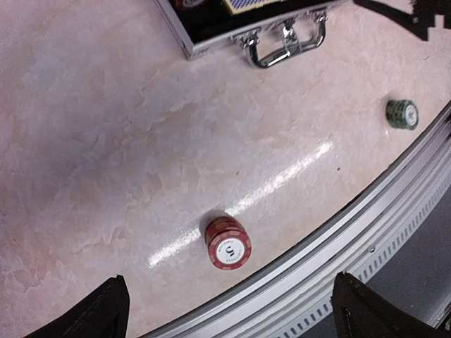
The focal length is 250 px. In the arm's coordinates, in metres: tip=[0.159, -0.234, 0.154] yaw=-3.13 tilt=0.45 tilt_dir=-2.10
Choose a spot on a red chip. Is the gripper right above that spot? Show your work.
Red chip: at (227, 241)
Going straight down, the gripper lands at: (191, 212)
Error right in the image ~ 0.027 m
Error up in the image ~ -0.020 m
Image right, in the arm's axes = (cos(yaw), sin(yaw)) = (cos(-3.13), sin(-3.13)) = (-1.000, -0.012)
Image up, in the arm's axes = (-sin(yaw), cos(yaw)) = (0.012, -1.000)
Move = error right * image right + error up * image up = 0.027 * (-1.000, -0.012) + (-0.020) * (0.012, -1.000) = (-0.027, 0.020) m
Goal = tip + move = (0.159, -0.234) + (-0.027, 0.020) = (0.132, -0.214) m
Distance to move = sqrt((-0.027)**2 + 0.020**2) = 0.034 m
Lined up (within 0.02 m)? 0.034 >= 0.02, so no
